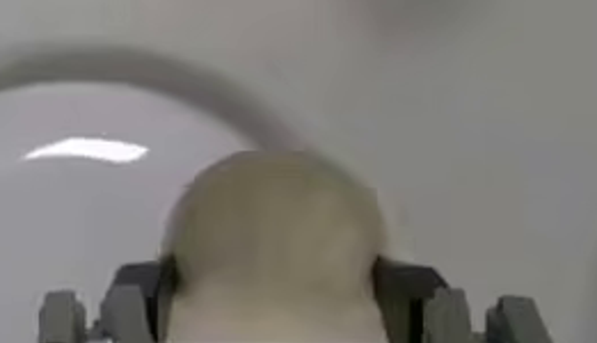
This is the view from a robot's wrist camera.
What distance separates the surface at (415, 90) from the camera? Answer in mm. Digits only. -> 482
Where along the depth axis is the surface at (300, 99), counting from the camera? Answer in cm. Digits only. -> 46.2
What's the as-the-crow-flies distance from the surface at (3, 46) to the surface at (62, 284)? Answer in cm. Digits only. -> 14.1
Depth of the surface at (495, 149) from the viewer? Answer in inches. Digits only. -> 19.7
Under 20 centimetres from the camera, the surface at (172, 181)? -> nope
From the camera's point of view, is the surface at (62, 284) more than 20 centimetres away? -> yep
